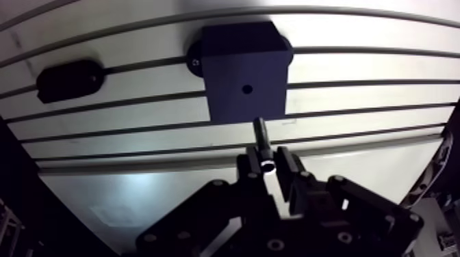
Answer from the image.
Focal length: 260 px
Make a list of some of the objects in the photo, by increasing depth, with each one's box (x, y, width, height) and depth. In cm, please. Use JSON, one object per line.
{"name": "black plastic part", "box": [253, 118, 20, 43], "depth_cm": 17.9}
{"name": "dark blue box", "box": [201, 22, 91, 102], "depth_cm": 21.7}
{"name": "black plastic part", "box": [36, 59, 69, 44], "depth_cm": 27.8}

